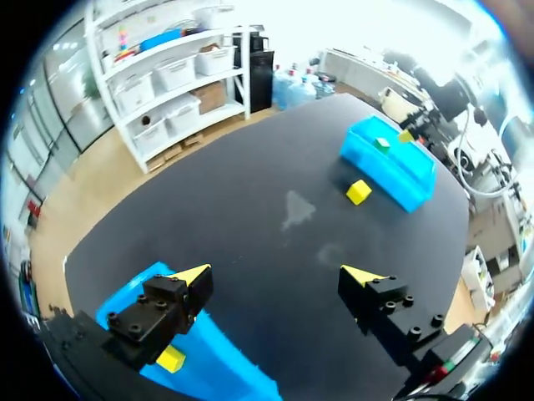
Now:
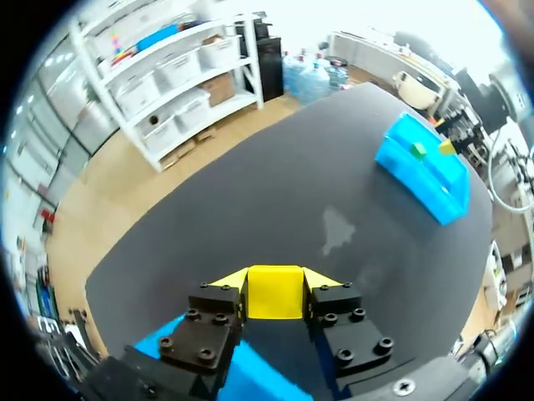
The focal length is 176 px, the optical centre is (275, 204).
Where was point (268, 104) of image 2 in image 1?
[255, 115]
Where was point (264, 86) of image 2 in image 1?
[253, 97]
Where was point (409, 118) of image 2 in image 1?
[376, 119]
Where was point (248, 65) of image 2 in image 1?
[240, 76]
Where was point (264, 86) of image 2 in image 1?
[252, 97]
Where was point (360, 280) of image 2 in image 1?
[319, 258]
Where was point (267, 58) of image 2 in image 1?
[258, 71]
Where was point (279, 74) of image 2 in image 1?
[269, 87]
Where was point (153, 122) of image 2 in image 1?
[144, 123]
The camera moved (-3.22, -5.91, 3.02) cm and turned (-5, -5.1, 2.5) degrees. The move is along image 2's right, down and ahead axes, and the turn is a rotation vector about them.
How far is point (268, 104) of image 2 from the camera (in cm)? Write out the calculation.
Match in image 1: (255, 115)
Lens distortion: too large to triangulate
Depth by eye ≈ 157.9 cm
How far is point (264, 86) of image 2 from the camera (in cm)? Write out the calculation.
Match in image 1: (252, 97)
Lens distortion: too large to triangulate
Depth by eye ≈ 139.6 cm
